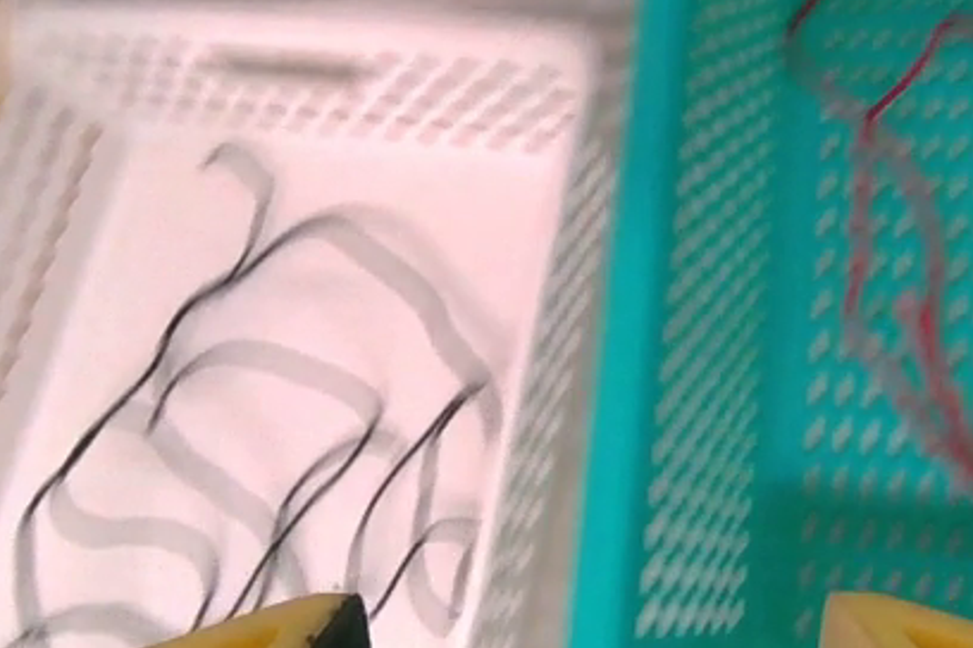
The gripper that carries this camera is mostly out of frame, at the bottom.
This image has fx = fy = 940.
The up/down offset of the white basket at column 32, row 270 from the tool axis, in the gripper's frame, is 9.1 cm down.
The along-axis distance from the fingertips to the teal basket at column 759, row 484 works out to 18.2 cm.
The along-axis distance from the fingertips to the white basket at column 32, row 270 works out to 28.7 cm.
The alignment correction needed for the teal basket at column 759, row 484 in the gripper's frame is 5.7 cm to the right and 12.2 cm down.
